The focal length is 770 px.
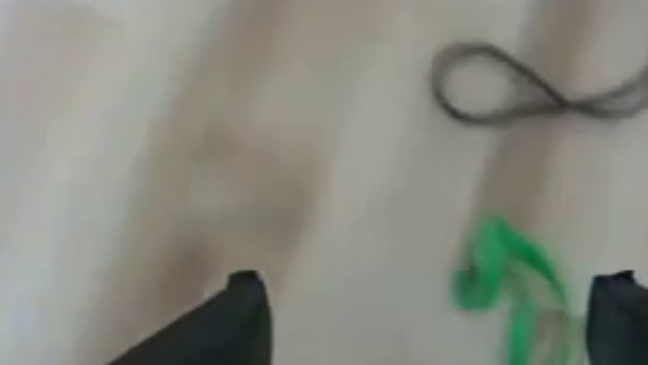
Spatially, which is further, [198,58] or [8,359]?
[198,58]

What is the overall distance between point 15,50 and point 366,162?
4.94 inches

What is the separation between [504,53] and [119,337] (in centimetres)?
14.6

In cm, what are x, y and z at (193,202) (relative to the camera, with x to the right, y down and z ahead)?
(-4.0, 0.6, 23.9)

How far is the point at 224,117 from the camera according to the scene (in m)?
0.25

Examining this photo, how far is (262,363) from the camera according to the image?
9.9 centimetres

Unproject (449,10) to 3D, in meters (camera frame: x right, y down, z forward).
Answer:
(0.041, -0.056, 0.247)

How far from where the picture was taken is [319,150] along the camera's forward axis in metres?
0.24

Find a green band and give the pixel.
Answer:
[518,292]

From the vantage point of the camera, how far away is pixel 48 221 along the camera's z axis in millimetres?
243

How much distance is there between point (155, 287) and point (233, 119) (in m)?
0.06

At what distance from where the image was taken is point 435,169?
0.761 feet

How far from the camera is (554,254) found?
0.22 metres

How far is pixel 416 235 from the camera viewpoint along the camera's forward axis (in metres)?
0.23

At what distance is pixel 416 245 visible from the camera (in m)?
0.23

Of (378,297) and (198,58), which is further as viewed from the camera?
(198,58)
